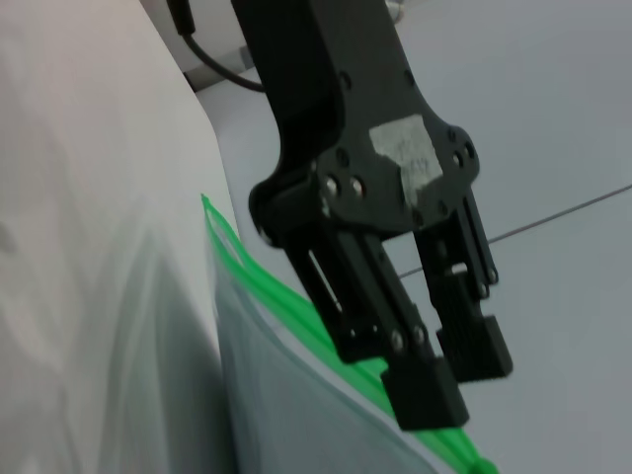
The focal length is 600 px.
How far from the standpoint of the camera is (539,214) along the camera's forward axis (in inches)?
21.19

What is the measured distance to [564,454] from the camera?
42.5 centimetres

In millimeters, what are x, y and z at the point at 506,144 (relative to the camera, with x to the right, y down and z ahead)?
(181, -93, 593)

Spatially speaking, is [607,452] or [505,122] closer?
[607,452]

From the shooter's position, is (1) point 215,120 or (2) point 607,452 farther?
(1) point 215,120

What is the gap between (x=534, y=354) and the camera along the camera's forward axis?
0.47 metres

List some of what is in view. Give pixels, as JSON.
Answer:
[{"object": "zipper", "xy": [287, 301]}, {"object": "bag", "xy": [297, 405]}]

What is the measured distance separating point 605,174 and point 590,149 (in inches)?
1.34

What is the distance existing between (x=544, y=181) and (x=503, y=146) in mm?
59

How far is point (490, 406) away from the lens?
1.511ft

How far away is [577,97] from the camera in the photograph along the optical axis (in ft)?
1.97

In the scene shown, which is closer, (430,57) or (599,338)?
(599,338)

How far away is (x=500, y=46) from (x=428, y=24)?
3.84 inches

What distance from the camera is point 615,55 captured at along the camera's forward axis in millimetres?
614

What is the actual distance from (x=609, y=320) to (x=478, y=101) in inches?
10.83

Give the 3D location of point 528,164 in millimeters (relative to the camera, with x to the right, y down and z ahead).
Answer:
(196, -71, 573)

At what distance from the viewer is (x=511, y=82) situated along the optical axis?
63.8 cm

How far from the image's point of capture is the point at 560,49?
646 mm
